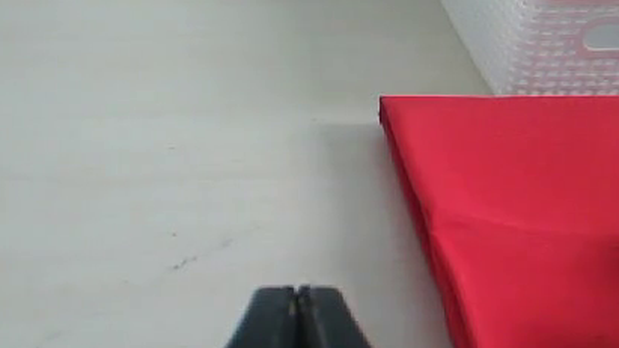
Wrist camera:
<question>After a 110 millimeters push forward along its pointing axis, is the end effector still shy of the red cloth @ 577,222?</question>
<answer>Yes.</answer>
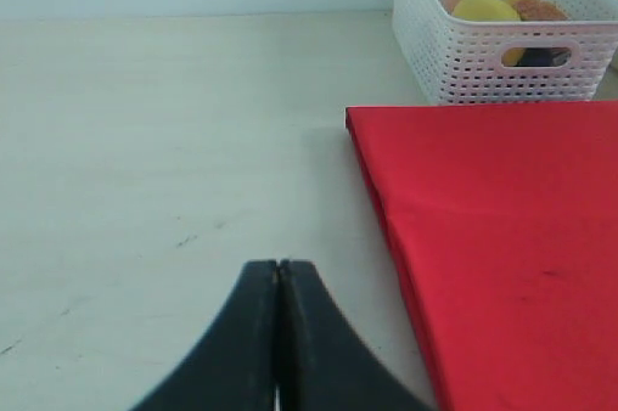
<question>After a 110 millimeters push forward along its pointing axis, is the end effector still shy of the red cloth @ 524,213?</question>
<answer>Yes.</answer>
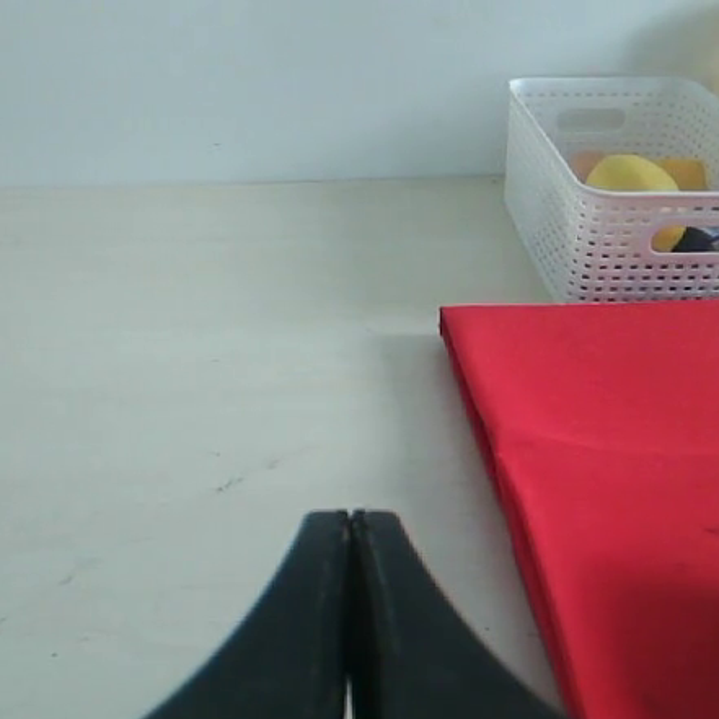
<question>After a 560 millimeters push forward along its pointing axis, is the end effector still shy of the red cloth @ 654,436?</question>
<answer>No.</answer>
